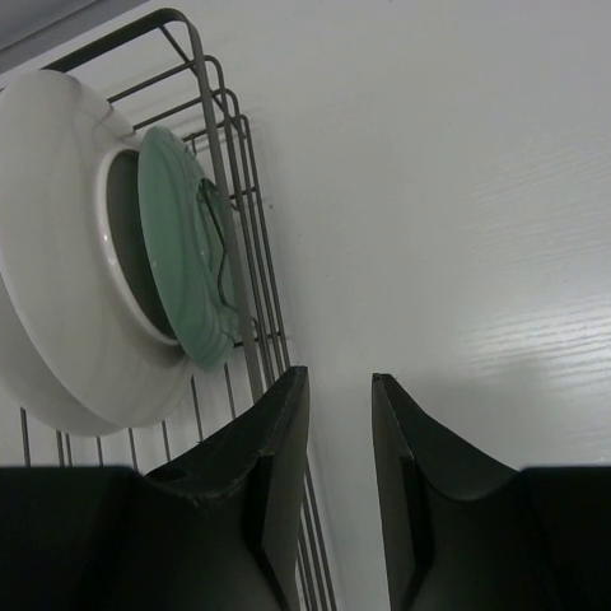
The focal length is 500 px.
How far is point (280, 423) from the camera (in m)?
0.100
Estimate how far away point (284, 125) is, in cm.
38.7
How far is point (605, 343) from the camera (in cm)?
29.8
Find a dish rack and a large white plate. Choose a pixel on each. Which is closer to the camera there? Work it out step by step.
Dish rack: at (232, 136), depth ≈ 36.2 cm
Large white plate: at (54, 134), depth ≈ 23.7 cm
Comparison: 23.7 < 36.2
Closer to the camera: large white plate
